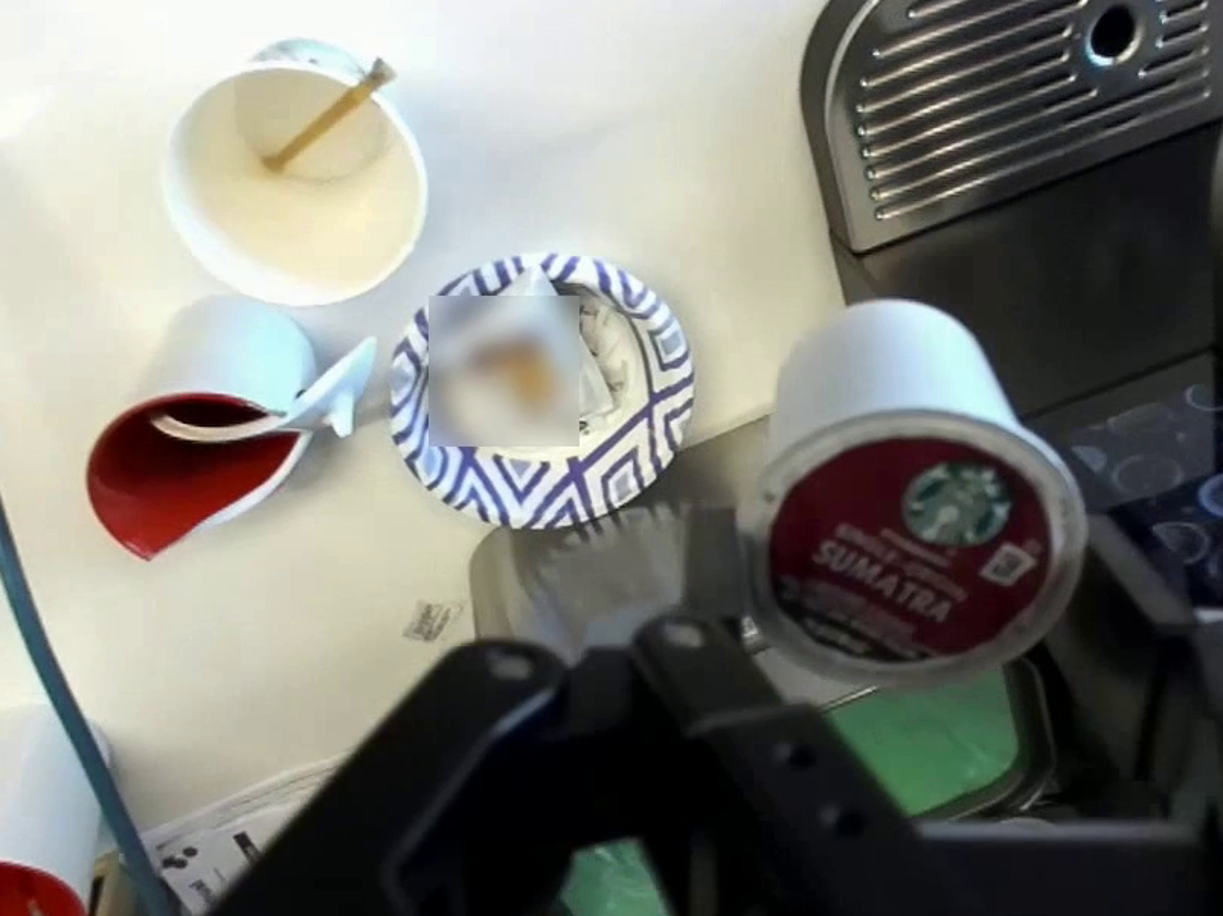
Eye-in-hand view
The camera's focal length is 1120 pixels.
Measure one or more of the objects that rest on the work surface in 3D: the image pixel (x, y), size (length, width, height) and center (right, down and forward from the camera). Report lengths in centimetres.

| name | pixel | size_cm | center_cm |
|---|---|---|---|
| white paper cup | [343, 215] | [8.9, 8.3, 11.7] | [-12.1, -12.0, 45.0] |
| patterned paper bowl | [613, 462] | [14.7, 14.3, 3.4] | [-3.5, -3.6, 57.0] |

